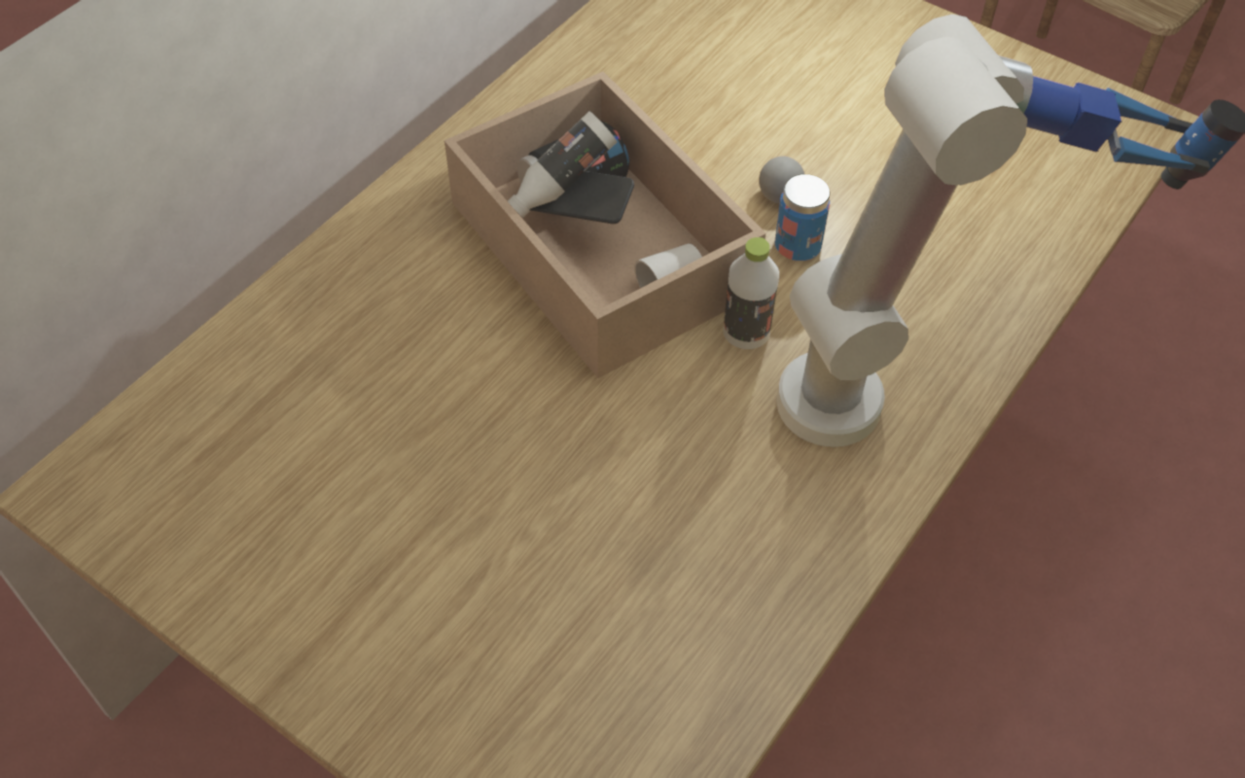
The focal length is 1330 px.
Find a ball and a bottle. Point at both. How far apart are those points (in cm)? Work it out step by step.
Ball: at (778, 176), depth: about 186.3 cm
Bottle: at (563, 163), depth: about 173.8 cm
Offset across the image: about 29.5 cm
Depth offset = 186.3 - 173.8 = 12.5 cm
Total distance = sqrt(offset across the image^2 + depth offset^2) = sqrt(29.5^2 + 12.5^2) = 32.0 cm
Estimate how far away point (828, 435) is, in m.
1.636
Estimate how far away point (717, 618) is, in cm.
151.7
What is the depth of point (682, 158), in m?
1.796
